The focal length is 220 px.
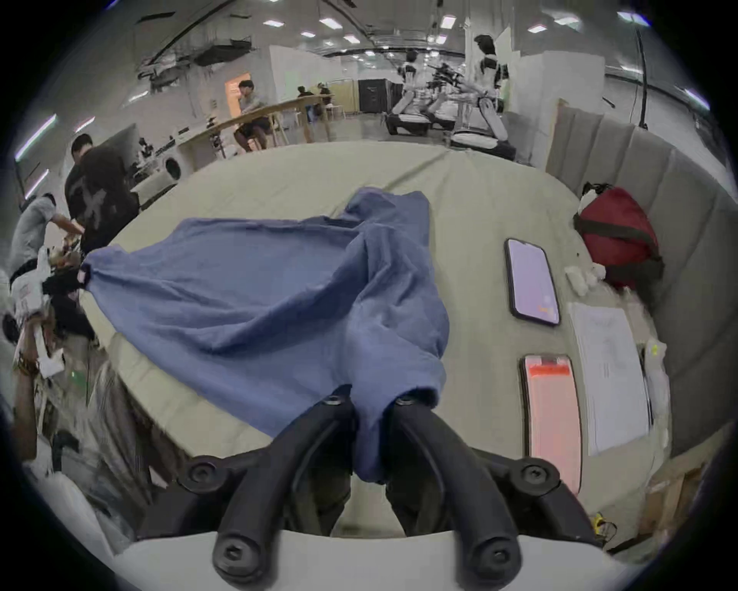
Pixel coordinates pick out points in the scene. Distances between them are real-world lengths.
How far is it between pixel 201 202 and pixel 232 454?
0.740 m

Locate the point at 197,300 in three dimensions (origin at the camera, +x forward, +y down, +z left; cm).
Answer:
(24.3, 0.6, 23.9)

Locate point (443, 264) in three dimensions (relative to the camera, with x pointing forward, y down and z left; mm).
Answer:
(287, -43, -102)

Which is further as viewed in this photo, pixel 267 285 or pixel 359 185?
pixel 359 185

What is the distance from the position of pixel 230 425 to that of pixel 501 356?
0.933 feet

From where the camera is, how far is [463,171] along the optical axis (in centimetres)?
53.7

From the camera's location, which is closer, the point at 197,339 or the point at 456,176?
the point at 197,339

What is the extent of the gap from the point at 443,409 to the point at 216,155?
11.520ft

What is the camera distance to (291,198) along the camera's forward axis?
0.440 m

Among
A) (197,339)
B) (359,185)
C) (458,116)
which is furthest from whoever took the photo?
(458,116)

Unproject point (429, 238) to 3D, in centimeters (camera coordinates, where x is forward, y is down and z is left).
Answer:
(32.3, -8.9, -9.5)

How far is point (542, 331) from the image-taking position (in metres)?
0.210

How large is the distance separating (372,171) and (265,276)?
1.402 feet

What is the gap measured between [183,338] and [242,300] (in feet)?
0.287

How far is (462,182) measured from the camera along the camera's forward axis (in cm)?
47.7

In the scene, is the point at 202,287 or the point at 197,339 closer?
the point at 197,339

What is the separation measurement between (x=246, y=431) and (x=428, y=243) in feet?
1.072

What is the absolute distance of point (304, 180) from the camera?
513 mm

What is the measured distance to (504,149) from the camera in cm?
156.9

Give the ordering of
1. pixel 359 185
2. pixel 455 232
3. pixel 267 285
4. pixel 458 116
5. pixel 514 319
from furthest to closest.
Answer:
pixel 458 116 → pixel 359 185 → pixel 455 232 → pixel 267 285 → pixel 514 319

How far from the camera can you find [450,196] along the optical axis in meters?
0.419

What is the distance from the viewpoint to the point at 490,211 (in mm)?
380

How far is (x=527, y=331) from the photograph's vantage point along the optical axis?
214 millimetres
